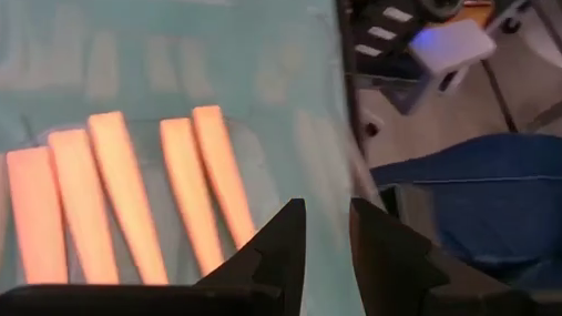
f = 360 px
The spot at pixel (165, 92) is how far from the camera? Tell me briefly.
From the viewpoint of this photo, the spot at pixel (165, 92) is 0.262 m away.

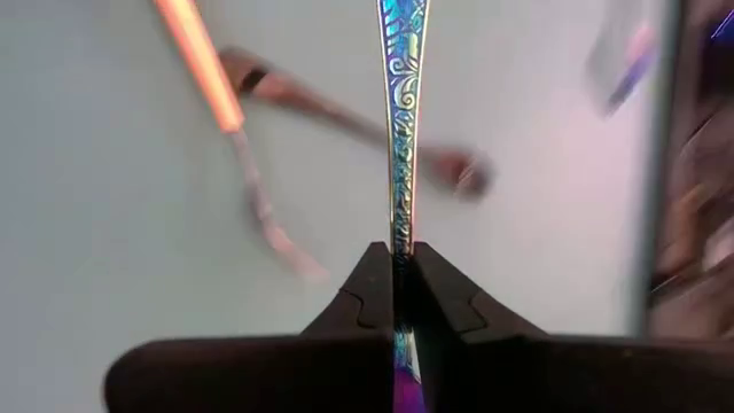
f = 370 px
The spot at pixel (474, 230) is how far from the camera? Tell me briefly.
From the viewpoint of this photo, the spot at pixel (474, 230) is 0.281 m away.

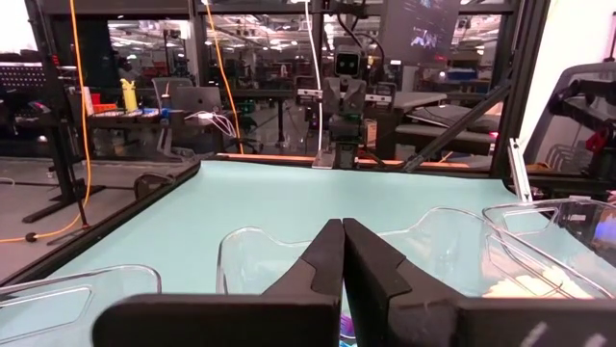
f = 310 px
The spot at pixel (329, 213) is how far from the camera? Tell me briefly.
From the viewpoint of this photo, the spot at pixel (329, 213) is 0.567 m away.

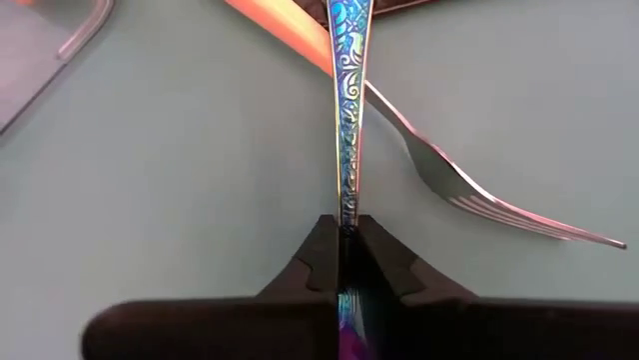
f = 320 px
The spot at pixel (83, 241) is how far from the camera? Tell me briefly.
From the viewpoint of this photo, the spot at pixel (83, 241) is 0.115 m away.

